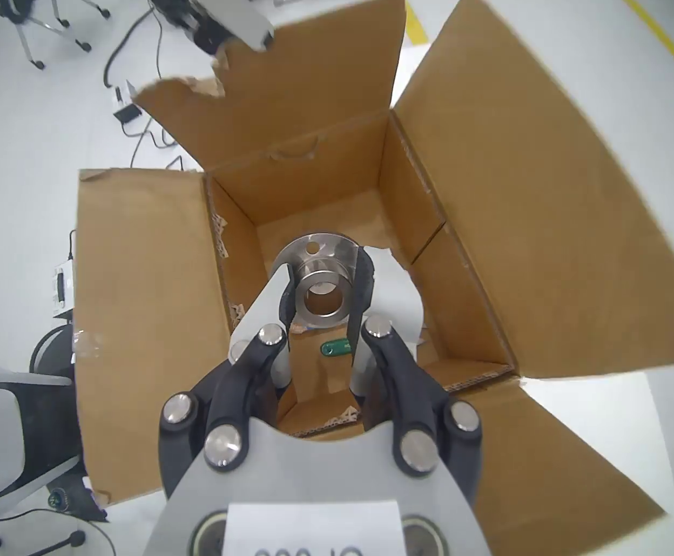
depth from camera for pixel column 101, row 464 176 millimeters or so.
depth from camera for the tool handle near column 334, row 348 362 millimeters or so.
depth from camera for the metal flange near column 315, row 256 127 millimeters or so.
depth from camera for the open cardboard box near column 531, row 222 189 millimeters or so.
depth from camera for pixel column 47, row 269 1106 millimeters or so.
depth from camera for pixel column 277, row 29 174 millimeters or so.
